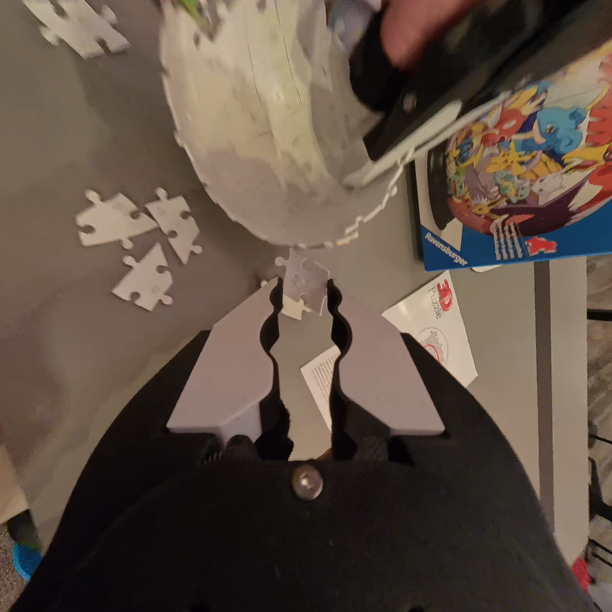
Could you estimate how far the spot at (166, 174) is from the camera?
(A) 10.0 cm (B) 3.6 cm (C) 6.0 cm (D) 16.8 cm
(D)
Tell me if the spot at (377, 354) is beyond 5 cm from the camera.
(A) Yes (B) No
(A)
From the camera's point of view, which is nearer: the spot at (498, 438) or the spot at (58, 9)?
(A) the spot at (498, 438) (B) the spot at (58, 9)
(A)
Checking: how far is the spot at (379, 150) from my camera right now?
(A) 25.5 cm (B) 12.7 cm
(B)
Estimate the camera's range to the spot at (213, 455).
(A) 15.2 cm (B) 3.9 cm (C) 9.6 cm (D) 6.1 cm
(D)
Quick one: depth of the spot at (45, 412)?
(A) 27.0 cm (B) 14.8 cm
(B)
